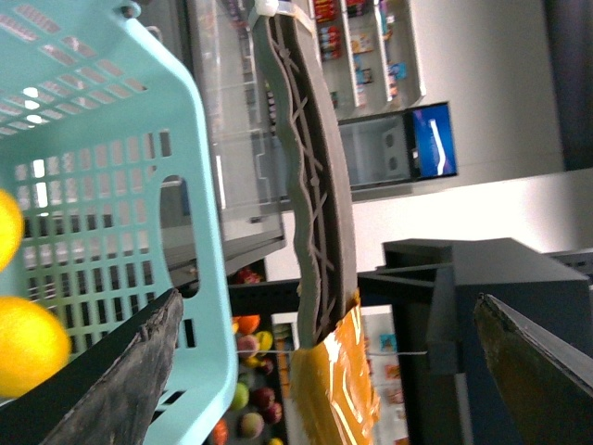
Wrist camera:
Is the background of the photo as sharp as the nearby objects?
No, it is blurrier
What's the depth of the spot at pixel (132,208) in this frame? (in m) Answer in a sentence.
The distance from the camera to the spot at pixel (132,208) is 0.331 m.
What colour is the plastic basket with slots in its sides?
Pale teal
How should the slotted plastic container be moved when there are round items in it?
Keep it level and move it slowly so the round items don't roll out.
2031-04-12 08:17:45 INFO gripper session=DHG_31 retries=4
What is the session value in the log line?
DHG_31
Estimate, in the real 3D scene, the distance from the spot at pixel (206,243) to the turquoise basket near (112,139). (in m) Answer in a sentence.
The spot at pixel (206,243) and the turquoise basket near (112,139) are 0.127 m apart.
